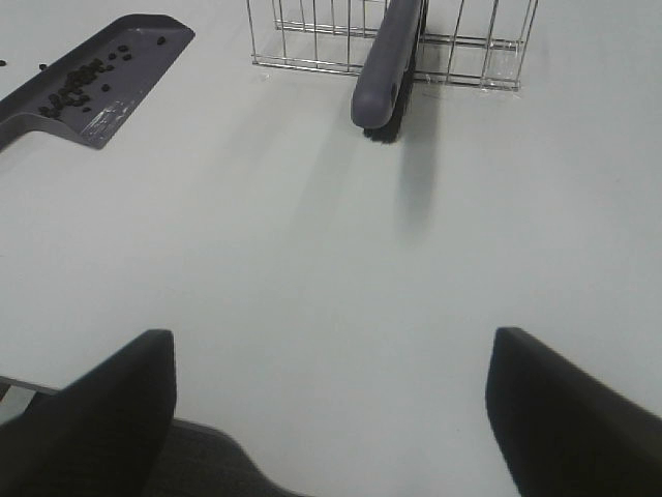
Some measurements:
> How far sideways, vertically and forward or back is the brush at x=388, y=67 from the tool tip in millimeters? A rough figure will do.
Right by 47 mm, up by 48 mm and forward by 289 mm
